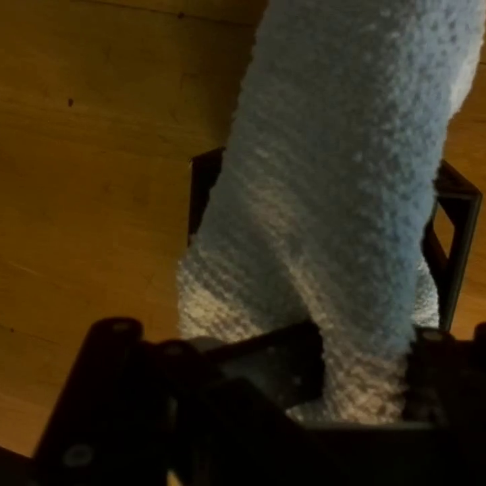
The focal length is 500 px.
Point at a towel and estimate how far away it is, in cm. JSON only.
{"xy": [306, 250], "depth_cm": 13.2}
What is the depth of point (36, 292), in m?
0.472
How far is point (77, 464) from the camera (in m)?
0.084
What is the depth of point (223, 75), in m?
0.364
